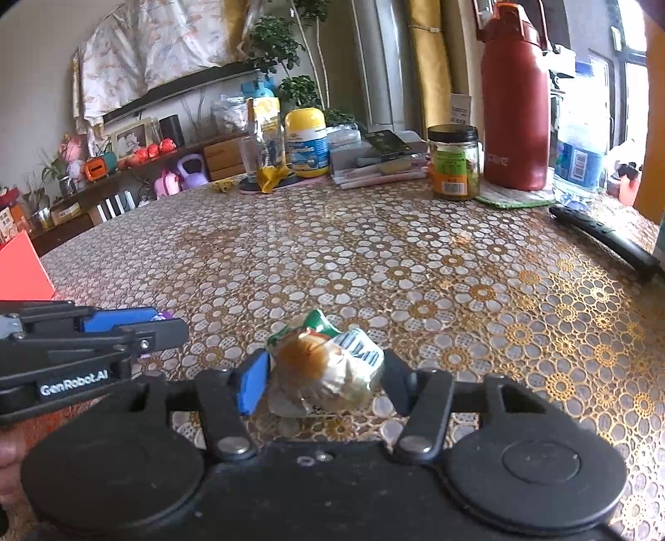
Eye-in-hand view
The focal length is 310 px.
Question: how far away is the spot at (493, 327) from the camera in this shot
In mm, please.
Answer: 175 millimeters

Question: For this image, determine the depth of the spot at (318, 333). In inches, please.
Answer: 5.2 inches

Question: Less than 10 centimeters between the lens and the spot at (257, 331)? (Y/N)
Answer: N

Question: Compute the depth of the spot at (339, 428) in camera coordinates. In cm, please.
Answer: 13.7 centimeters

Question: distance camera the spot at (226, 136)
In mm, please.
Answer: 1382 millimeters

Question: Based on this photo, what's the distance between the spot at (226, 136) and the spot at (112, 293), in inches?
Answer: 53.3 inches

